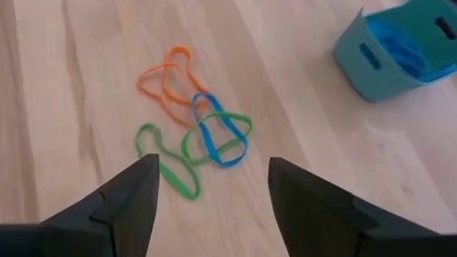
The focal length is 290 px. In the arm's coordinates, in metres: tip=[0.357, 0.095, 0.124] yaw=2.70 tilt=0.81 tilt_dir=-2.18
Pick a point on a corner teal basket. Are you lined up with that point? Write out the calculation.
Corner teal basket: at (427, 18)
Spot straight below the gripper: (175, 209)
Gap right in the picture ≈ 0.313 m
Gap up in the picture ≈ 0.236 m
Picture right, in the arm's axes = (cos(yaw), sin(yaw)) = (cos(2.70), sin(2.70)) = (-0.904, 0.427)
Picture up, in the arm's axes = (-sin(yaw), cos(yaw)) = (-0.427, -0.904)
Move = gap right * picture right + gap up * picture up = 0.313 * (-0.904, 0.427) + 0.236 * (-0.427, -0.904) = (-0.384, -0.080) m
Target = tip + move = (0.357, 0.095) + (-0.384, -0.080) = (-0.027, 0.015) m
Length of the move = sqrt((-0.384)^2 + (-0.080)^2) = 0.392 m
Lined up (within 0.02 m)? 0.392 >= 0.02, so no
